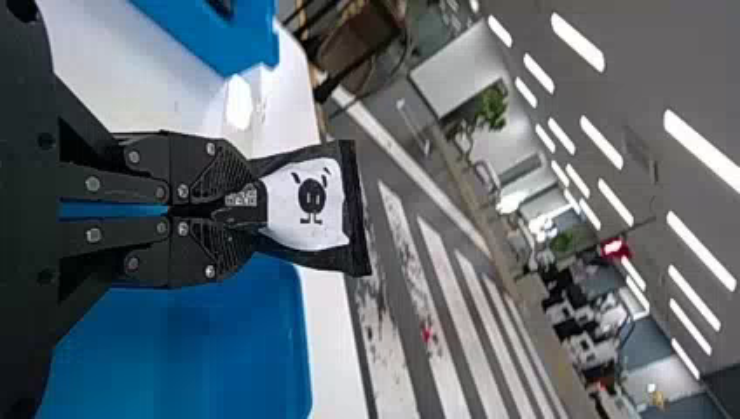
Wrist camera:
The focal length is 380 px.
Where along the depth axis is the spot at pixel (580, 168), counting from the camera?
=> approx. 6227 millimetres
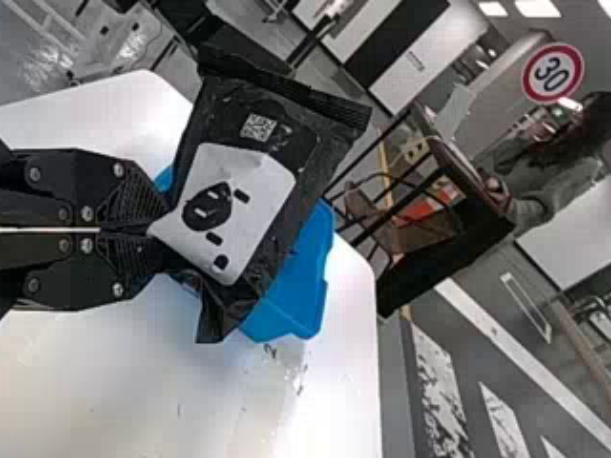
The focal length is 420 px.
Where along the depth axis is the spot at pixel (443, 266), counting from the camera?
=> approx. 1918 millimetres
